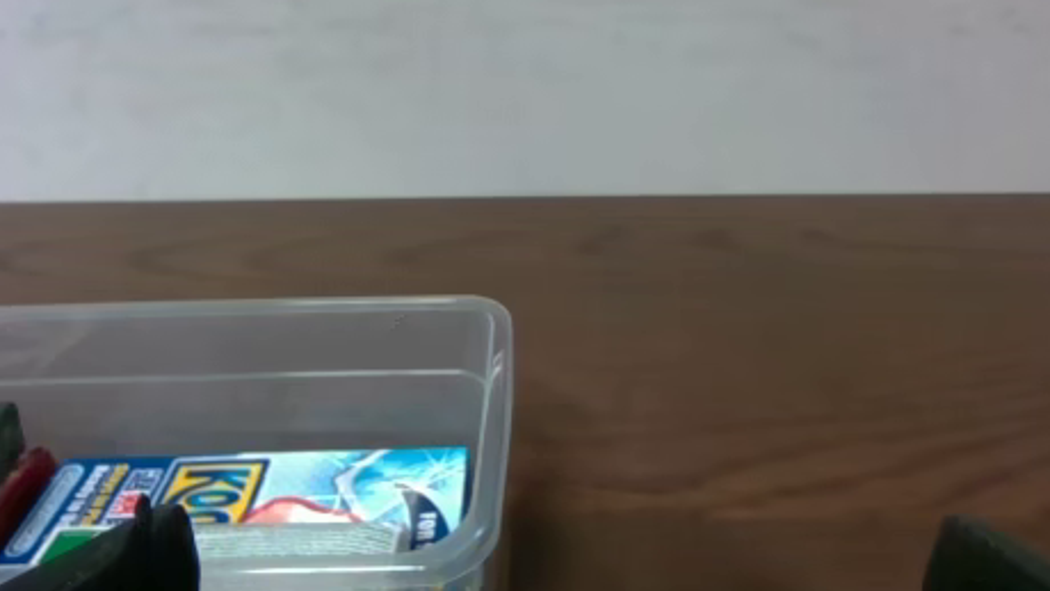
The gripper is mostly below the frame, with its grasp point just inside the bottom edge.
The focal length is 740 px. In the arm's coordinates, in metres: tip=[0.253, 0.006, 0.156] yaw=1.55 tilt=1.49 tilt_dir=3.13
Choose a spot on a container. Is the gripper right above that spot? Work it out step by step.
Container: pixel (263, 375)
Spot straight below the gripper: below the image
Offset right in the image ≈ -0.129 m
Offset up in the image ≈ 0.179 m
Image right, in the arm's axes = (cos(yaw), sin(yaw)) = (cos(1.55), sin(1.55)) = (0.021, 1.000)
Image up, in the arm's axes = (-sin(yaw), cos(yaw)) = (-1.000, 0.021)
Move = offset right · image right + offset up · image up = -0.129 · (0.021, 1.000) + 0.179 · (-1.000, 0.021) = (-0.182, -0.125) m
New position = tip + move = (0.253, 0.006) + (-0.182, -0.125) = (0.071, -0.119) m
Distance to move = √((-0.182)² + (-0.125)²) = 0.221 m
Lined up (within 0.02 m)? 0.221 ≥ 0.02, so no
